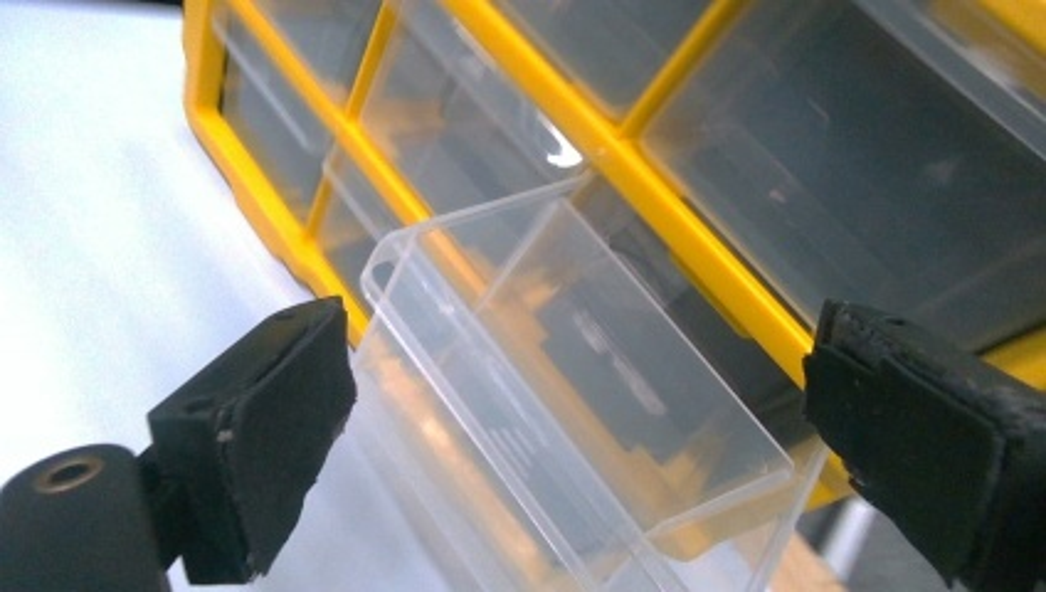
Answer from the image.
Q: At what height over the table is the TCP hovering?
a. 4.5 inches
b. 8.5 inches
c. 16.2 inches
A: b
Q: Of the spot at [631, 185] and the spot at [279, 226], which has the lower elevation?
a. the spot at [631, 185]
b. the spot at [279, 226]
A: b
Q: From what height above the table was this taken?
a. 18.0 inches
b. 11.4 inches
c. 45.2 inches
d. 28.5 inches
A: b
